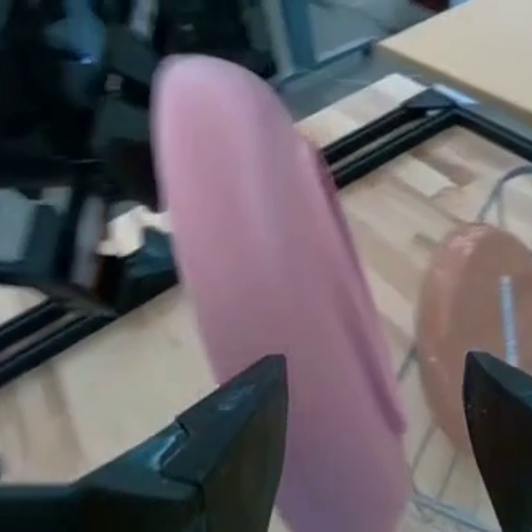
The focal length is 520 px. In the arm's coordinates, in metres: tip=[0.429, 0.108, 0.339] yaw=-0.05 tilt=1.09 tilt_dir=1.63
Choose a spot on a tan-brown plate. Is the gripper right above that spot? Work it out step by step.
Tan-brown plate: pixel (483, 327)
Spot straight below the gripper: below the picture
Error right in the picture ≈ 0.052 m
Error up in the picture ≈ 0.168 m
Picture right, in the arm's axes = (cos(yaw), sin(yaw)) = (cos(-0.05), sin(-0.05)) = (0.999, -0.050)
Picture up, in the arm's axes = (-sin(yaw), cos(yaw)) = (0.050, 0.999)
Move = error right · picture right + error up · picture up = 0.052 · (0.999, -0.050) + 0.168 · (0.050, 0.999) = (0.060, 0.165) m
Goal = tip + move = (0.429, 0.108) + (0.060, 0.165) = (0.489, 0.273) m
Length of the move = √(0.060² + 0.165²) = 0.176 m
Lined up (within 0.02 m)? 0.176 ≥ 0.02, so no
